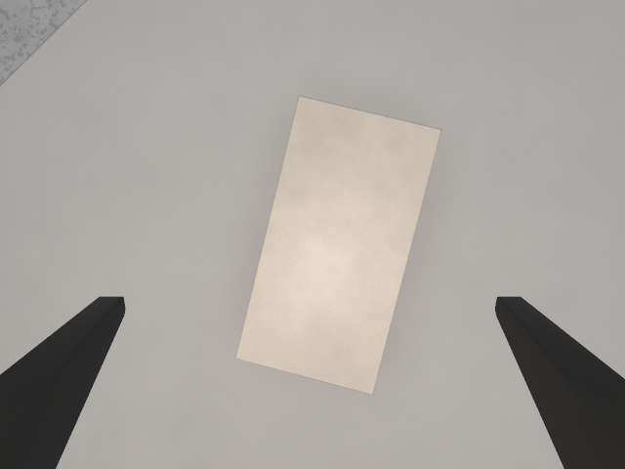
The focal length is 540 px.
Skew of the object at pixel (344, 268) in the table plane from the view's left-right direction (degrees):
76
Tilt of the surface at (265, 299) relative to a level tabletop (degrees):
0
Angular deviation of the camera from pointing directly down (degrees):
5
